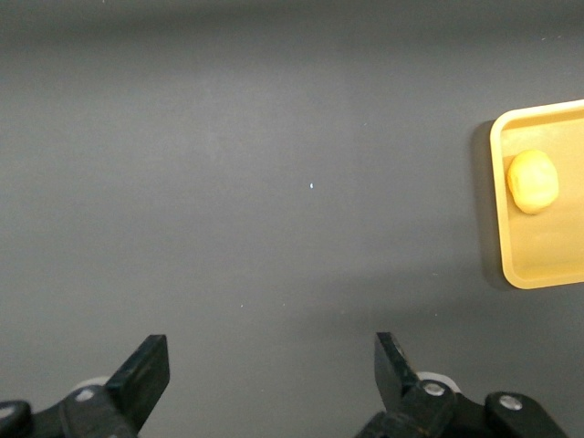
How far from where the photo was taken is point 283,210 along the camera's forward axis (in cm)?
54.9

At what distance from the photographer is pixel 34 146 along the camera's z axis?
54.8cm

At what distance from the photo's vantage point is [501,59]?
1.712 feet

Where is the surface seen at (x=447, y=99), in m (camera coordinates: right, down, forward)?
(0.230, -0.186, 0.529)

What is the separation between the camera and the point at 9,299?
571 millimetres

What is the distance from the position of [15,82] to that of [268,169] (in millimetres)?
413

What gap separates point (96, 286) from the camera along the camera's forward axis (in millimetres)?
566

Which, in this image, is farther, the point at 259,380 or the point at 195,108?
the point at 259,380

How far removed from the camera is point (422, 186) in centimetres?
54.1

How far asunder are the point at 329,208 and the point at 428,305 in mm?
219

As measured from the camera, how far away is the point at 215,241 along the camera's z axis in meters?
0.555

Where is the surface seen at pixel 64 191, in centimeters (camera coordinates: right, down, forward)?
(-36.4, -5.0, 55.3)

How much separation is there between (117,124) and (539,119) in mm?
630

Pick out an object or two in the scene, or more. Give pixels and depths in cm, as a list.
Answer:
- tray (537, 246): 54.0 cm

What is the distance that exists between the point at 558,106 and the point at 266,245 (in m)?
0.467

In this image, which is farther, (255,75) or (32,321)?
(32,321)

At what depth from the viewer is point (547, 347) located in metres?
0.558
